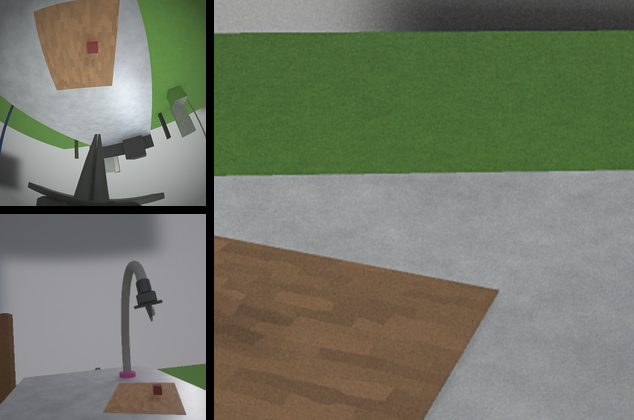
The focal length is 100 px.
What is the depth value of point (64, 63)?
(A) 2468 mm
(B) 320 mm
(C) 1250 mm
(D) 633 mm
(B) 320 mm
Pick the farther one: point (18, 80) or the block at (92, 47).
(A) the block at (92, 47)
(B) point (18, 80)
(B) point (18, 80)
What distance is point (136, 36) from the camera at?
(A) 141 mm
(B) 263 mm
(B) 263 mm
